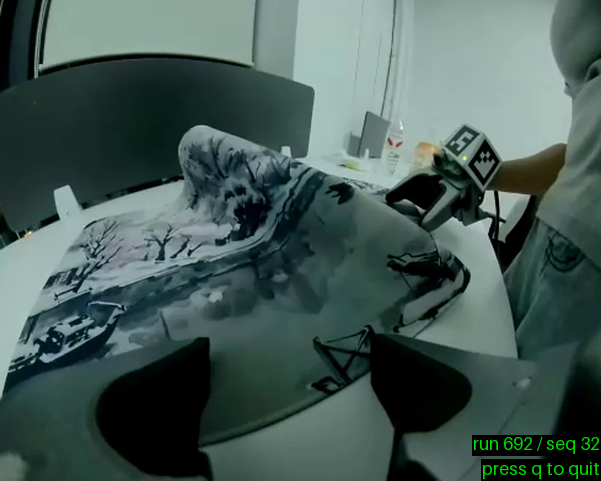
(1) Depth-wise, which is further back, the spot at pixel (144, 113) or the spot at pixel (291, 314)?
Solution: the spot at pixel (144, 113)
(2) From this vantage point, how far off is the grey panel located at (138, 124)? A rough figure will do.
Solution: 229 millimeters
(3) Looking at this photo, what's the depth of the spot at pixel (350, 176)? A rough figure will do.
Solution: 540 millimeters
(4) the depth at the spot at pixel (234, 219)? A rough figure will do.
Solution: 187 millimeters
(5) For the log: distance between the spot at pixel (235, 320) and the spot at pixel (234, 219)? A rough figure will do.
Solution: 110 millimeters
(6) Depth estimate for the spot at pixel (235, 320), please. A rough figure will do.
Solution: 111 millimeters
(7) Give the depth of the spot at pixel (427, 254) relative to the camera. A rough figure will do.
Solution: 133 millimeters
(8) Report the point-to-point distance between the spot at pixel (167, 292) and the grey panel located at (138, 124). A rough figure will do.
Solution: 328 millimeters
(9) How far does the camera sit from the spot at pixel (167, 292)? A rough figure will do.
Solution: 118 millimeters
